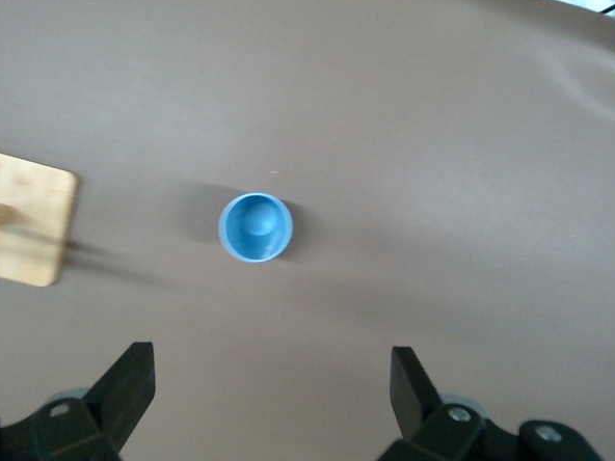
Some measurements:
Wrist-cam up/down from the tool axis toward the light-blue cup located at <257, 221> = up
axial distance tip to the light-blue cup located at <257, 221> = 39.3 centimetres
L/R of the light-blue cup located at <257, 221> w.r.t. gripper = left
